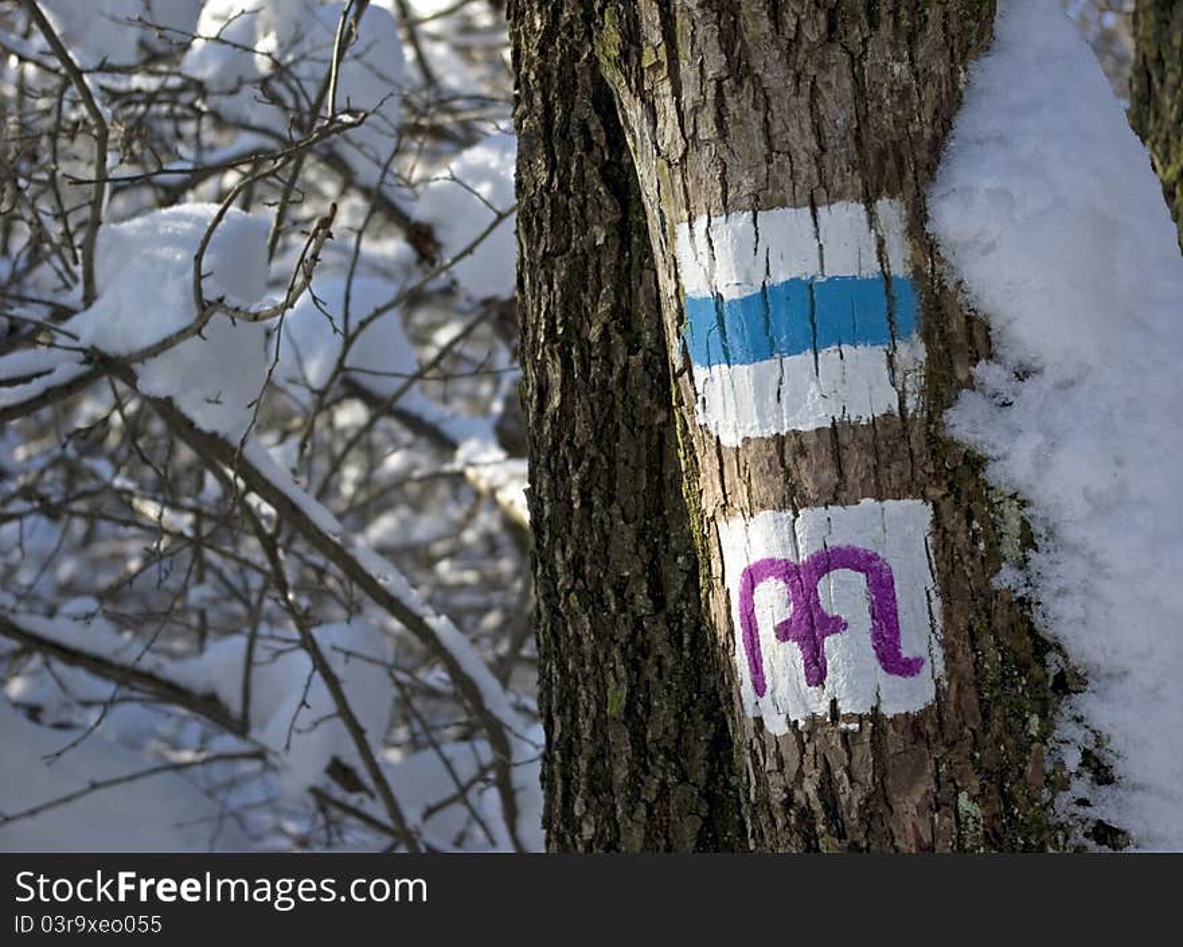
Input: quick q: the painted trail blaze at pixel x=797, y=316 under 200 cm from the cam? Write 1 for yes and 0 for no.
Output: 1
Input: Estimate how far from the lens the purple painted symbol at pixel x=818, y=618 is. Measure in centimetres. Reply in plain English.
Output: Roughly 81.9 cm.
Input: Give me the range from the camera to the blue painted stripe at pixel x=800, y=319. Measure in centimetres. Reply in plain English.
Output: The depth is 82.4 cm.
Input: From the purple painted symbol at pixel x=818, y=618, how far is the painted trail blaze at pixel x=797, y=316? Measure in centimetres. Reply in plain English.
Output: I get 13.2 cm.
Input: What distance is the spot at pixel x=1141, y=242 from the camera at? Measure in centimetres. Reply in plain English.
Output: The spot at pixel x=1141, y=242 sits about 84.0 cm away.
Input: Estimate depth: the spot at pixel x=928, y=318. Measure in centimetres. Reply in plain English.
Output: It's roughly 82.8 cm from the lens.
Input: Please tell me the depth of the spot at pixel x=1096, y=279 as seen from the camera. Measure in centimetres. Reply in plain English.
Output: Roughly 82.8 cm from the viewpoint.
